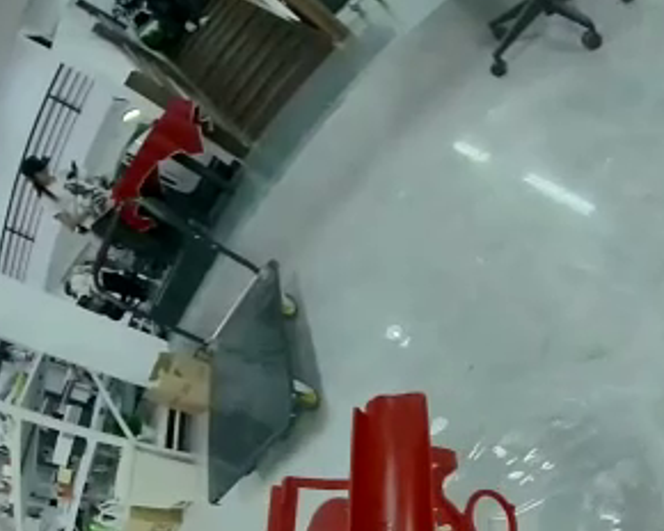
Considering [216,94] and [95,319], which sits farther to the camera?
[216,94]

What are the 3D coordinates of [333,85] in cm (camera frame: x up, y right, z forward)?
(110.6, -1.7, 216.1)

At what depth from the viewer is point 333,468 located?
2.945ft

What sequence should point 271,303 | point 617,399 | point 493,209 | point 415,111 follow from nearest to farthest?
point 617,399 < point 493,209 < point 271,303 < point 415,111

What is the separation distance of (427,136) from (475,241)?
73.7cm

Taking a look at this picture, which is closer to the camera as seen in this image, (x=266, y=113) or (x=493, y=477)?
(x=493, y=477)

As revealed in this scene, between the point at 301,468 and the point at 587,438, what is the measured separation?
0.886 m

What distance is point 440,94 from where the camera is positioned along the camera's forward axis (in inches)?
63.37

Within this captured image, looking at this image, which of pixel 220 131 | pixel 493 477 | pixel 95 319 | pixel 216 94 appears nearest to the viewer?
pixel 493 477

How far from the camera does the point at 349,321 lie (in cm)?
120.6

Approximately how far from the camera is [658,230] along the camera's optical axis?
533mm

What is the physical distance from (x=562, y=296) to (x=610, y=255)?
0.136 m

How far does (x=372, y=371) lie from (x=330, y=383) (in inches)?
7.92

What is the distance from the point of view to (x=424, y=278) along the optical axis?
1.015m

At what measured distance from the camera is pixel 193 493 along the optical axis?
1.612 m

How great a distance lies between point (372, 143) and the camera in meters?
1.789

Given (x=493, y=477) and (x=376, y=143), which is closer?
(x=493, y=477)

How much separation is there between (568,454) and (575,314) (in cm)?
28.3

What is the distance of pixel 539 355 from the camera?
60.2 cm

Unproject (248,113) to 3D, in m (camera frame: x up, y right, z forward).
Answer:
(1.547, -0.852, 3.606)

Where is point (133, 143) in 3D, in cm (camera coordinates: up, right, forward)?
(128.0, -195.4, 342.0)

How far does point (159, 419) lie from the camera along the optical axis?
2.085m

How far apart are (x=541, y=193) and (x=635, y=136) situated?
0.286m
